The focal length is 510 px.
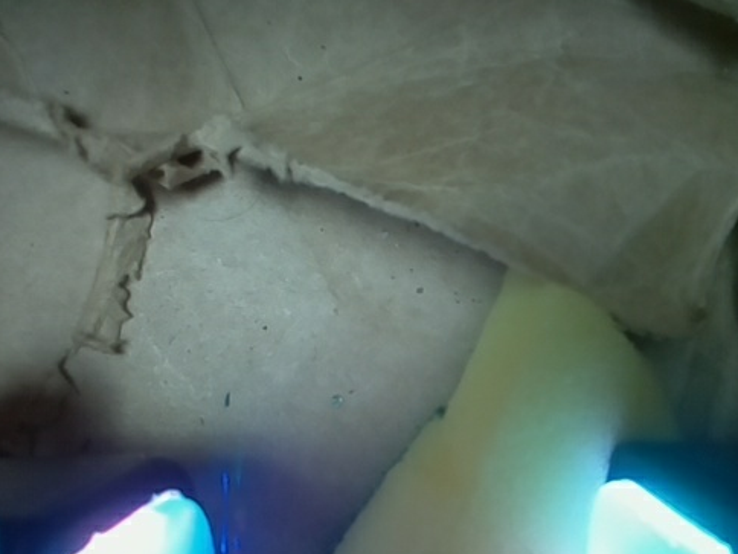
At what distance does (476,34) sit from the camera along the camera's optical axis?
3.21 inches

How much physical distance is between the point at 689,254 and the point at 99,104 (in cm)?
8.7

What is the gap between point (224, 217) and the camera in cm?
7.7

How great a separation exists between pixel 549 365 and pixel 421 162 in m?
0.035

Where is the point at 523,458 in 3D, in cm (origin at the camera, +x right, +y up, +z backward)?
(2.2, -2.6, -7.0)

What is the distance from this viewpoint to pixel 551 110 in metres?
0.074

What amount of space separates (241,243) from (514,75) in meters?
0.049

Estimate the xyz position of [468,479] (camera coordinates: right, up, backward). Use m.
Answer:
(0.014, -0.029, -0.070)

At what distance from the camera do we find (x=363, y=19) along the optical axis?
8.2cm

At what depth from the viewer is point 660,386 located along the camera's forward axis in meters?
0.072

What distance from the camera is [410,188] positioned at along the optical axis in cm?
7.2

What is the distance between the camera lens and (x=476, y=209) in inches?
2.80

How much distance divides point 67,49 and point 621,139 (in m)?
0.082

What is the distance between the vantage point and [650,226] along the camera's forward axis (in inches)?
2.72

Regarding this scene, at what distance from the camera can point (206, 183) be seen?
0.078 m

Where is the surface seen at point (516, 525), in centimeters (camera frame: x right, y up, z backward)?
(2.1, -3.6, -6.9)

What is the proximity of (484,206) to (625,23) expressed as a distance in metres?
0.041
